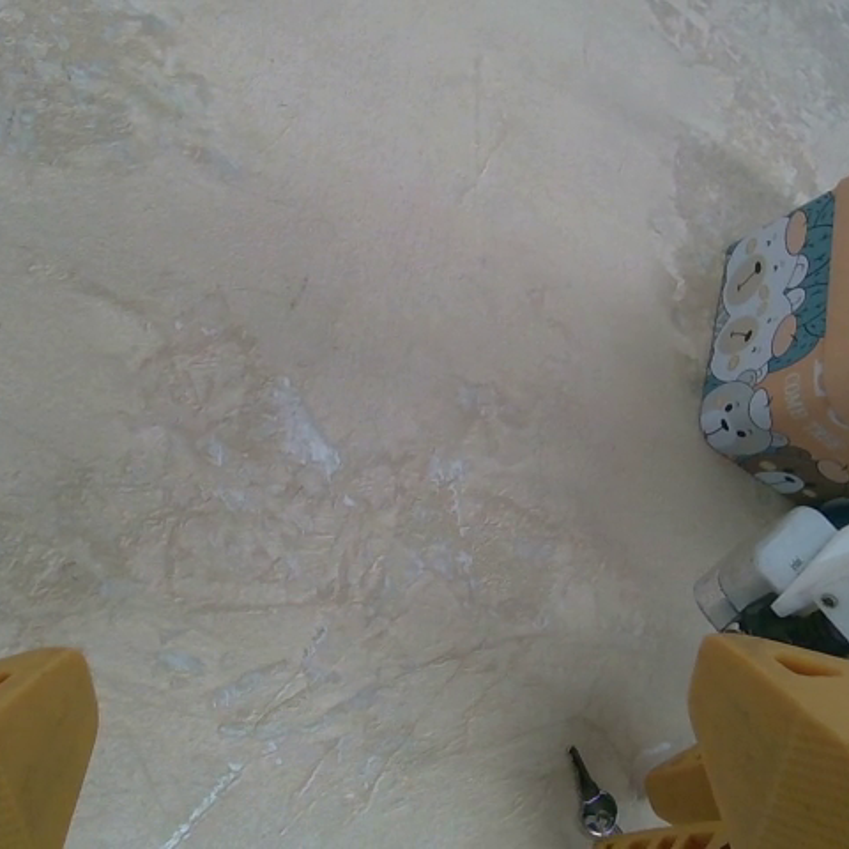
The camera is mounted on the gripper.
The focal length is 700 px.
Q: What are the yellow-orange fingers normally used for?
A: They are used for gripping and picking up objects.
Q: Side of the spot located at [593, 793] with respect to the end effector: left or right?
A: Right.
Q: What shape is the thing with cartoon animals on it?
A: It is box-shaped, with flat sides and straight edges.
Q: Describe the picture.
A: Yellow-orange gripper fingers frame a mottled beige surface, with a cartoon-animal box, a white and clear object and a small dark metal item toward the right.
